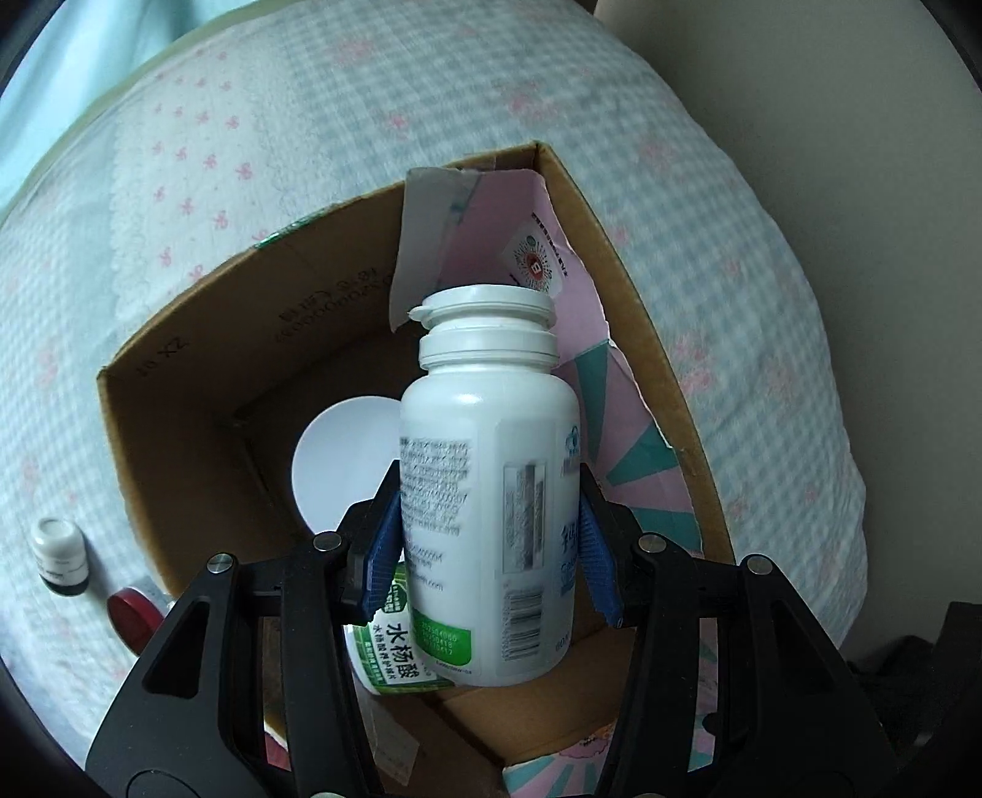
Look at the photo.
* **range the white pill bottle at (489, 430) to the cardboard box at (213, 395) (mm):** 133
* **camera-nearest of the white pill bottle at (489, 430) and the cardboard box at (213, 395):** white pill bottle
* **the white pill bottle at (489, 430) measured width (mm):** 44
